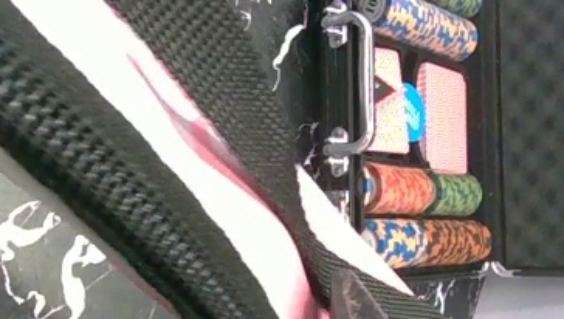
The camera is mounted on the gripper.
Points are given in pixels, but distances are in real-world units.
How far does pixel x=391, y=68 sit from pixel x=92, y=200? Answer: 49.7cm.
how far is pixel x=409, y=273 from pixel x=454, y=137 in real life Answer: 14.8cm.
How far back from the lens is pixel x=92, y=200? Answer: 7.8cm.
In terms of distance to the camera, which is greater: pixel x=149, y=243 or pixel x=391, y=68? Answer: Pixel x=391, y=68.
How far are pixel x=107, y=123 and pixel x=149, y=243 from each other? Answer: 1.6cm.
Measured from the camera, is pixel x=409, y=231 farther than pixel x=107, y=123? Yes or no? Answer: Yes.
Give the depth of pixel x=409, y=273 relative to the camera. Answer: 54.1cm.
